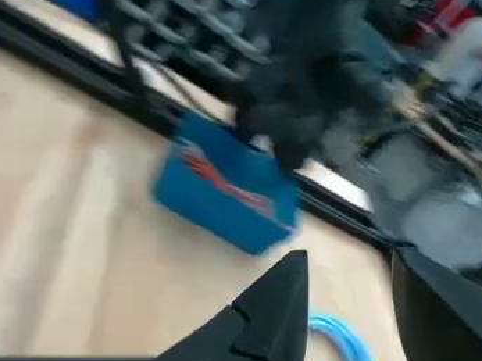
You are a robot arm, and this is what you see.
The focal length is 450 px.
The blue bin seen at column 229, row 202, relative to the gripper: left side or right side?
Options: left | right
left
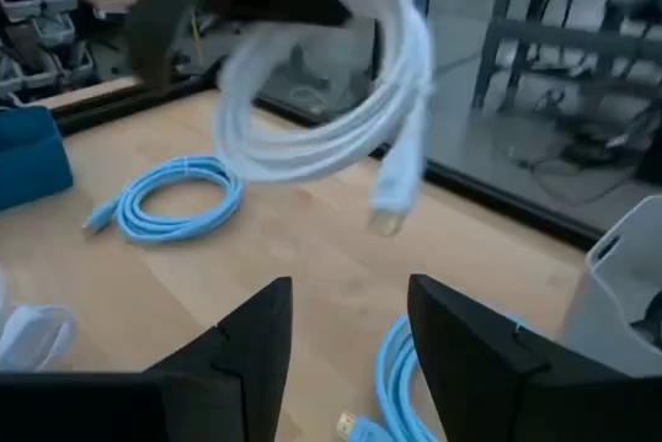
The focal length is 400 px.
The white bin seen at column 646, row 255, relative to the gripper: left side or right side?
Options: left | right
right
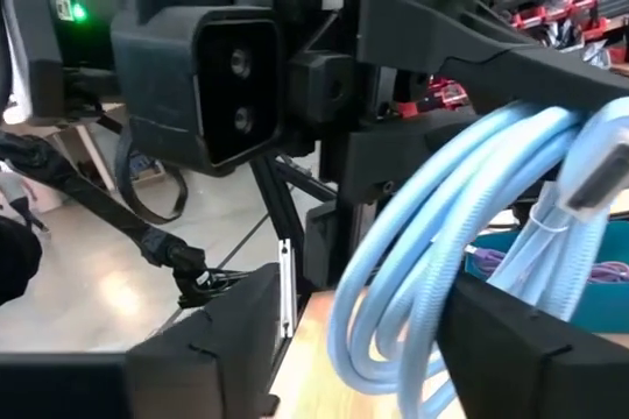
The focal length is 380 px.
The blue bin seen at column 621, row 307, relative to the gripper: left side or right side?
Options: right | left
right
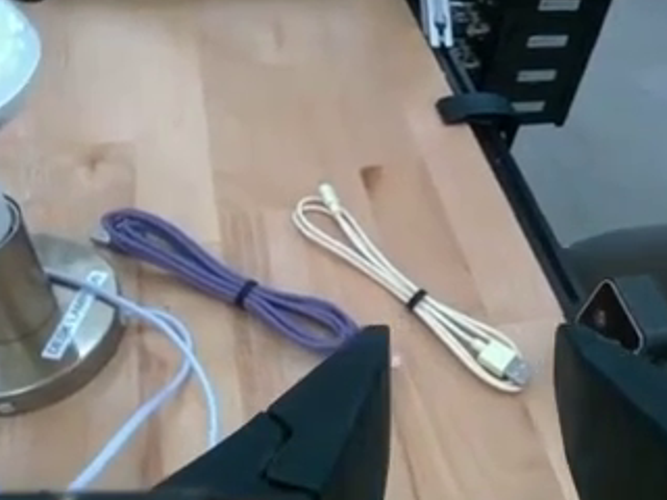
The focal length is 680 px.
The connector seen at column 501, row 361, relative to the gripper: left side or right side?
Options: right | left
right
